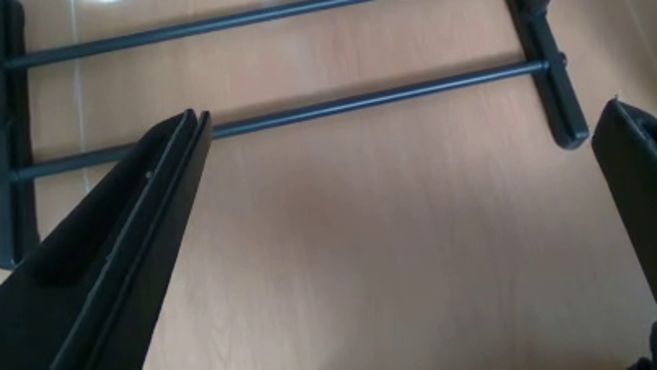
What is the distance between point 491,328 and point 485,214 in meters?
0.15

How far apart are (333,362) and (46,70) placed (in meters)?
0.58

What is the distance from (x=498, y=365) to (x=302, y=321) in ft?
0.82

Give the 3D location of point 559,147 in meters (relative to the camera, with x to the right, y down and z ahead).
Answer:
(0.324, -0.053, 0.726)

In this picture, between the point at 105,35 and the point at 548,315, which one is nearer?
the point at 548,315

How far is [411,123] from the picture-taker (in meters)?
0.74

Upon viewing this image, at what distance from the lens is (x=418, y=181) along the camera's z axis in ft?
2.38

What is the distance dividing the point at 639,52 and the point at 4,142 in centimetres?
91.0

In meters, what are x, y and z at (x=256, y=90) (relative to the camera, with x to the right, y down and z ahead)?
(-0.102, -0.137, 0.767)

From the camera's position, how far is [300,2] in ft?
2.58

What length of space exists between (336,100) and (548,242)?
345 millimetres

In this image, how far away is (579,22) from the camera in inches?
30.61

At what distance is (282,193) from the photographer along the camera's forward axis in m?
0.73

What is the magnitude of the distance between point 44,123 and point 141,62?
0.16 meters

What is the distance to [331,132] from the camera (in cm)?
74.6

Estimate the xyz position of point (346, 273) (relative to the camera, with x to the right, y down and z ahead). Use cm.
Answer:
(2.4, 11.2, 70.0)

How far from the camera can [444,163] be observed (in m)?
0.73

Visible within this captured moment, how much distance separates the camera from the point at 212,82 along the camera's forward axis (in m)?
0.77

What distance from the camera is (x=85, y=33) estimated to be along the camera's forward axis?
803 mm
